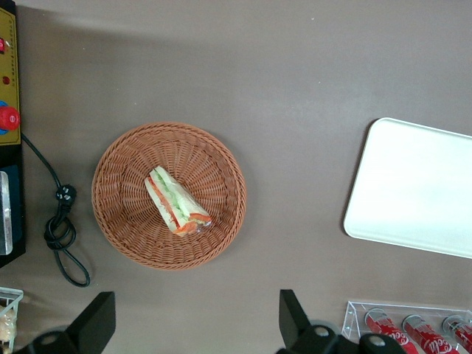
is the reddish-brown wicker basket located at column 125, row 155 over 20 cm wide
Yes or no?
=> Yes
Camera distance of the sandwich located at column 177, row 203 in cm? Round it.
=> I'd say 50 cm.
